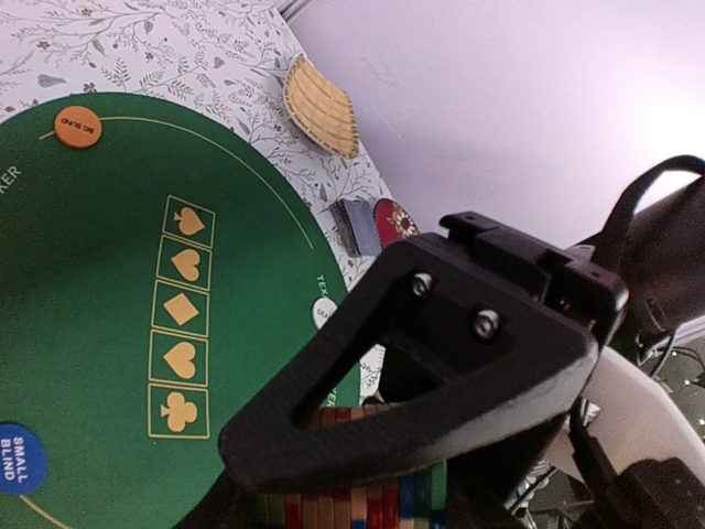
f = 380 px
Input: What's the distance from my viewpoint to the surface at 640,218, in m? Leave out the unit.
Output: 0.129
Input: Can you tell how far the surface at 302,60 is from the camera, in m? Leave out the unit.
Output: 0.593
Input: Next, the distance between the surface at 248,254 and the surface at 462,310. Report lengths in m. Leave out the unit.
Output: 0.334
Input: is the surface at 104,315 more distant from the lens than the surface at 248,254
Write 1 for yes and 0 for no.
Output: 0
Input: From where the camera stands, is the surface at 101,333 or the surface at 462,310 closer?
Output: surface at 462,310
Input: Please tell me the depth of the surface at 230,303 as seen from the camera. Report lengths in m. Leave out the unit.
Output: 0.352
